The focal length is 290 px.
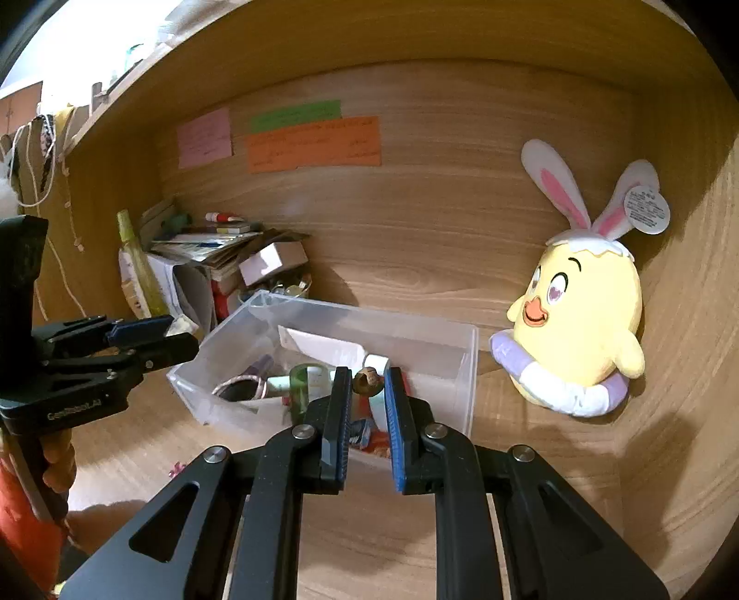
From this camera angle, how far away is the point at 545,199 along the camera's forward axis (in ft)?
0.868

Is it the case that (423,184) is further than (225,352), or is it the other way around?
(423,184)

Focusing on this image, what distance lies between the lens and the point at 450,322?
10.70 inches

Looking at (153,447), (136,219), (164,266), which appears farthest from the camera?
(136,219)

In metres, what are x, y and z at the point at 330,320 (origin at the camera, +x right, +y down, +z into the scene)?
(-0.038, 0.015, 0.317)

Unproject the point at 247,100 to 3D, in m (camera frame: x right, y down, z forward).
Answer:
(-0.172, -0.305, 0.314)

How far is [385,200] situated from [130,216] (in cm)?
48.7

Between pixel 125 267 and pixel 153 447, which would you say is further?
pixel 125 267

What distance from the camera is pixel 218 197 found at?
0.419 m

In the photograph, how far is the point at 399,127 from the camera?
284 millimetres

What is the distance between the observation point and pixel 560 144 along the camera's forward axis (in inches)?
8.75

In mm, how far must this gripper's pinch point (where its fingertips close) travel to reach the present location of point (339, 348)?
196

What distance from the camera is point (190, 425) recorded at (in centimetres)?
25.4

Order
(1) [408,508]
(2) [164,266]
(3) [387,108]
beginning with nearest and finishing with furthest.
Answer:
(1) [408,508] → (3) [387,108] → (2) [164,266]

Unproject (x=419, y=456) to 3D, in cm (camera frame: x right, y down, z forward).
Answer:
(1.5, 4.1, 6.9)

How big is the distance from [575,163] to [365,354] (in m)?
0.330

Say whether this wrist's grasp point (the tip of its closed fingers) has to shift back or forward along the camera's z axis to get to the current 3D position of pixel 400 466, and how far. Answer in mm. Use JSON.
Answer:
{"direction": "back", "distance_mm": 62}

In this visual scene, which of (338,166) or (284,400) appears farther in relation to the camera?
(338,166)

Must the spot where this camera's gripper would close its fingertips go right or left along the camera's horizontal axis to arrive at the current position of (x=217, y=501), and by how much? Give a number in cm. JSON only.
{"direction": "left", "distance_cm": 3.4}

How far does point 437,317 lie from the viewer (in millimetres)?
396

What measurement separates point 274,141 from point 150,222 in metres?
0.265

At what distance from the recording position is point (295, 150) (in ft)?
1.111

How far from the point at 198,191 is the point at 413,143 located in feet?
1.259

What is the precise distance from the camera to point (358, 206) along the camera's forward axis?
355 millimetres

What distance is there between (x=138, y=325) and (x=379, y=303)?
12.62 inches

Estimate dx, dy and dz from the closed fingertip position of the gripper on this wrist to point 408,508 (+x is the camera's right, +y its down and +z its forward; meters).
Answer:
(0.034, 0.126, 0.057)

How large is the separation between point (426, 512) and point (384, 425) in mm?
85
